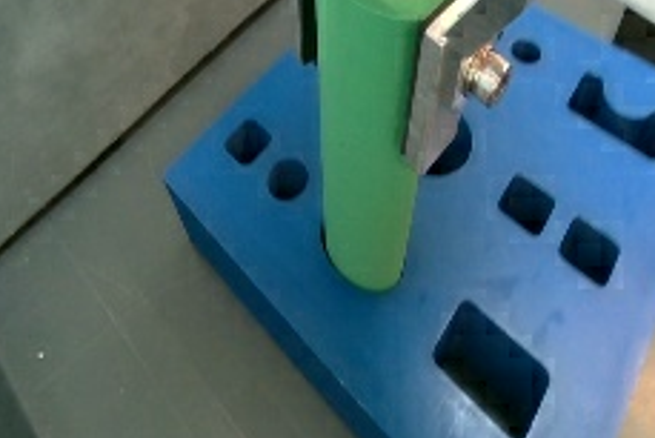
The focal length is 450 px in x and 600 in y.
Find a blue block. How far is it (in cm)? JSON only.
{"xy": [496, 382], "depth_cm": 22.3}
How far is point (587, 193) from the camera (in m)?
0.227
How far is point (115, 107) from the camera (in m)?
0.331
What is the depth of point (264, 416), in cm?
23.3
